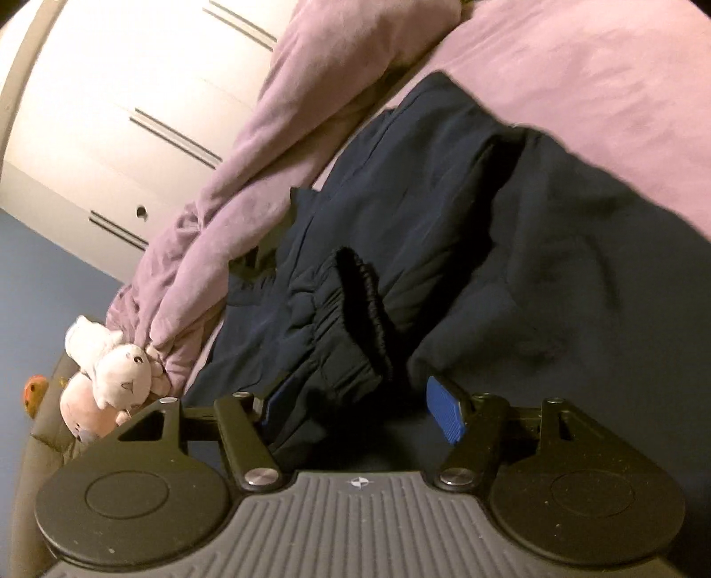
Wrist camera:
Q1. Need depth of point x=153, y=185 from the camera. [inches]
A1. 71.4

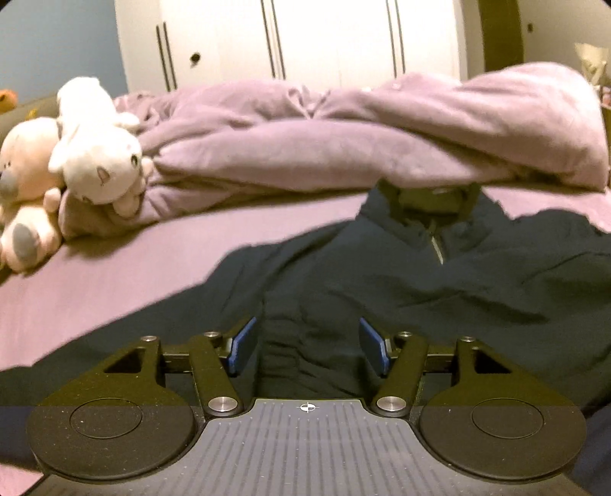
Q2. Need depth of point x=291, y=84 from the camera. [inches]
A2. 22.3

